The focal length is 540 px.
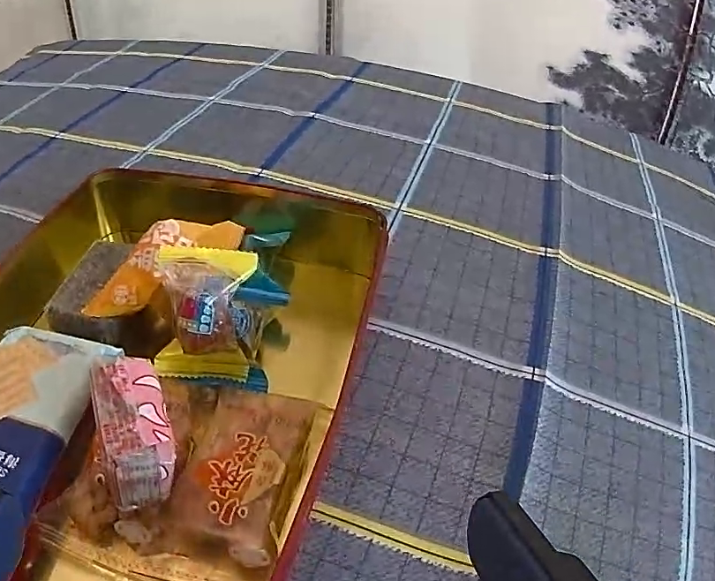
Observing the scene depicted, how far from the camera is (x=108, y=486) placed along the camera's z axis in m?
0.169

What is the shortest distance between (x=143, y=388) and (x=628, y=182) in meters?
0.446

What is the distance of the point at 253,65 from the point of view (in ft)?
1.848

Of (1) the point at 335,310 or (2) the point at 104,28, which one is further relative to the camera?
(2) the point at 104,28

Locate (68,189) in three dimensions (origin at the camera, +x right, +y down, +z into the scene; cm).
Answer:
(-21.2, -8.0, 36.2)

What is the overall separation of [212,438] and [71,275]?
0.406 ft

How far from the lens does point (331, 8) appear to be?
2.348ft

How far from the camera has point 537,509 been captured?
21.8 centimetres

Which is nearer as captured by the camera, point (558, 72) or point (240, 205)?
point (240, 205)

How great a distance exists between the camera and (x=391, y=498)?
8.51 inches

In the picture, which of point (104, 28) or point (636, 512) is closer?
point (636, 512)

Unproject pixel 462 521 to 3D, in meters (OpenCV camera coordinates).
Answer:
(0.047, 0.094, 0.211)

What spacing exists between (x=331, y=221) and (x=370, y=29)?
54.9cm

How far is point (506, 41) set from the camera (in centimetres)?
66.4

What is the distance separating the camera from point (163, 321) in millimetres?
248

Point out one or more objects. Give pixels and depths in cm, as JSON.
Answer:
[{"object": "pink packet", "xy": [136, 437], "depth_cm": 16.3}, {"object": "blue soda cracker pack", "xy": [3, 437], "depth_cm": 17.8}]

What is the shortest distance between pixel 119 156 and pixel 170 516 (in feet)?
1.047

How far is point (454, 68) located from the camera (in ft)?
2.355
